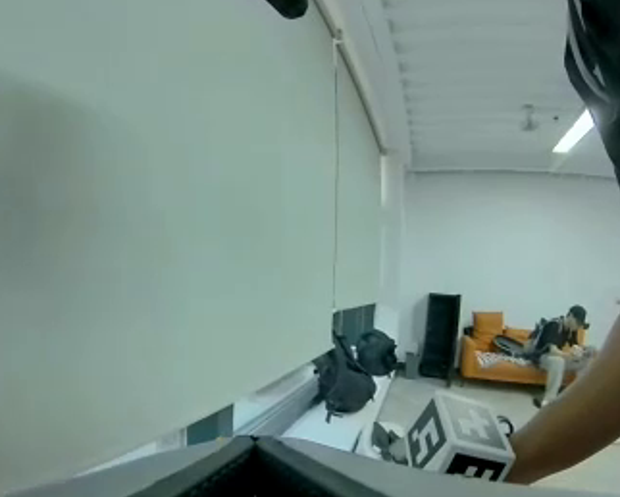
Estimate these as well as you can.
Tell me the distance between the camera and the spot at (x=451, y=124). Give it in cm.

351 cm

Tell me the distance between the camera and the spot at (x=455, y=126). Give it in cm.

353 cm

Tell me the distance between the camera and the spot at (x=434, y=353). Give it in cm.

347 cm

